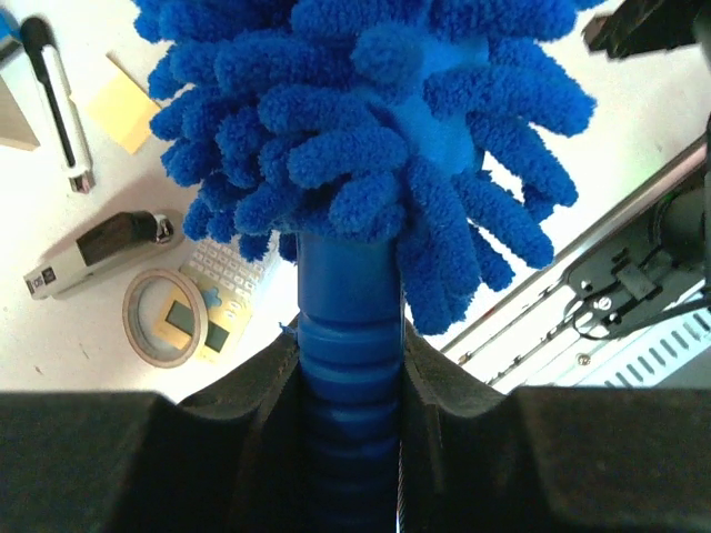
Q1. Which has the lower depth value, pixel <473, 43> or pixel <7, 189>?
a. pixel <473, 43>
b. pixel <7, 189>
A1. a.

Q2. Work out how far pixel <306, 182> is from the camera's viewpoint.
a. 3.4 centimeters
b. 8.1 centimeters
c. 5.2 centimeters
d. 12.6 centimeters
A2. b.

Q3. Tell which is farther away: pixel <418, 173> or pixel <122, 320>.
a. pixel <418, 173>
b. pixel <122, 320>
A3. b.

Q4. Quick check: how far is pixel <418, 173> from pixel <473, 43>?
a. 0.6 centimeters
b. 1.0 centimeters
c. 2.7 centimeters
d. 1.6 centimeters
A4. c.

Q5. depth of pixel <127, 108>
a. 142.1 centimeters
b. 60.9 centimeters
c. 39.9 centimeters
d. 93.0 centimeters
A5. c.

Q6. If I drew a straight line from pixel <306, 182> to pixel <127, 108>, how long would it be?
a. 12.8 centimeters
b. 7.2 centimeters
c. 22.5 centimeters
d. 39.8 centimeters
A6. d.

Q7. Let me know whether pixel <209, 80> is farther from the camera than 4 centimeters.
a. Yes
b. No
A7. a.

